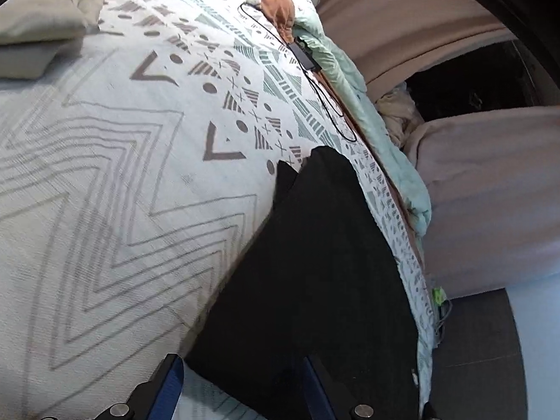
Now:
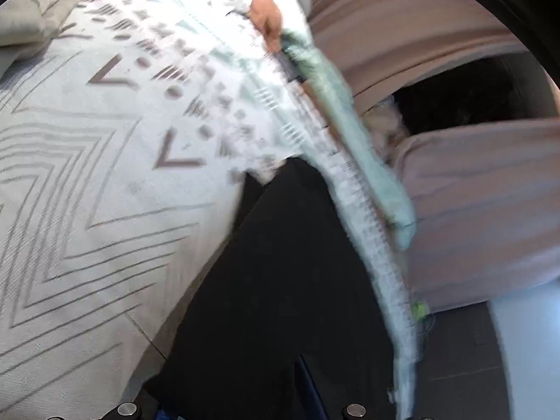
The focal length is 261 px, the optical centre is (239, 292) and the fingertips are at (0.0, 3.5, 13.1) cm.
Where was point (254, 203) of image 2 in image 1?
[287, 192]
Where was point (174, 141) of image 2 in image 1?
[216, 135]
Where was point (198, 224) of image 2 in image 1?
[244, 213]
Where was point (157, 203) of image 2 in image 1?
[208, 193]
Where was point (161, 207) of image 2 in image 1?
[213, 197]
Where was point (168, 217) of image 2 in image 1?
[220, 206]
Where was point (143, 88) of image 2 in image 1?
[181, 84]
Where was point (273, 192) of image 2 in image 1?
[302, 182]
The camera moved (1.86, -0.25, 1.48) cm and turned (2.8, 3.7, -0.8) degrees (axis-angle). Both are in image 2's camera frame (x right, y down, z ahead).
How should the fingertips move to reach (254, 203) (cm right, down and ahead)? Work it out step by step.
In image 1: (287, 192)
Lens distortion: too large to triangulate
Estimated depth: about 21.5 cm
Right of the camera: about 1.3 cm
Down from the camera: about -7.6 cm
Offset = (right, down, depth) - fingertips = (1.3, -7.6, 21.5) - (0.0, 3.5, 13.1) = (1.3, -11.1, 8.4) cm
Would the fingertips close on that exact spot? no
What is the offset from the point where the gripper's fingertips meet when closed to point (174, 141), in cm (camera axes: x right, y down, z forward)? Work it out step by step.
In image 1: (216, 135)
Lens distortion: too large to triangulate
Estimated depth: about 15.5 cm
Right of the camera: about -4.5 cm
Down from the camera: about -10.4 cm
Offset = (right, down, depth) - fingertips = (-4.5, -10.4, 15.5) - (0.0, 3.5, 13.1) = (-4.5, -13.9, 2.4) cm
Would the fingertips close on that exact spot? no
